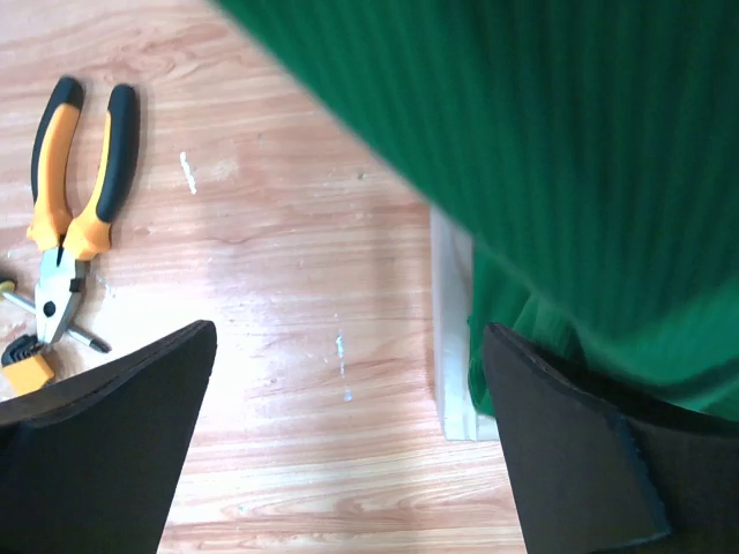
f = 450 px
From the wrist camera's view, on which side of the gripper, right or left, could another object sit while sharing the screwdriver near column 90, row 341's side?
Left
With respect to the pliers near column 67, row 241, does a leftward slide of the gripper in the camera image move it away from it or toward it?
Toward it
